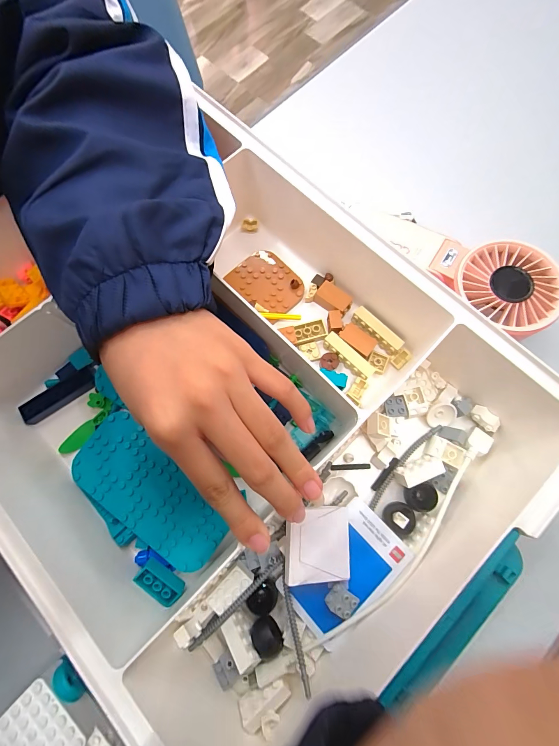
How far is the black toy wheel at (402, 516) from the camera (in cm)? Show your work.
Endpoints: (386, 504), (413, 531)
Actual span: about 2.8 cm
Span in pixels = sqrt((413 - 386)^2 + (531 - 504)^2) = 38 px
Focal length: about 320 px
Depth = focal length * actual span / span in pixels = 320 * 2.8 / 38 = 23.6 cm
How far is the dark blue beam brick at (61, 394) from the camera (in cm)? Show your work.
Endpoints: (22, 418), (95, 371)
Actual span: about 7.2 cm
Span in pixels = sqrt((95 - 22)^2 + (418 - 371)^2) = 87 px
Depth = focal length * actual span / span in pixels = 320 * 7.2 / 87 = 26.5 cm
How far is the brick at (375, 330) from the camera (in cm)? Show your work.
Endpoints: (354, 311), (400, 351)
Actual span: about 5.1 cm
Span in pixels = sqrt((400 - 354)^2 + (351 - 311)^2) = 61 px
Depth = focal length * actual span / span in pixels = 320 * 5.1 / 61 = 26.8 cm
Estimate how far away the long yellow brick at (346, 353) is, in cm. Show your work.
Endpoints: (326, 337), (371, 377)
Actual span: about 5.0 cm
Span in pixels = sqrt((371 - 326)^2 + (377 - 337)^2) = 60 px
Depth = focal length * actual span / span in pixels = 320 * 5.0 / 60 = 26.7 cm
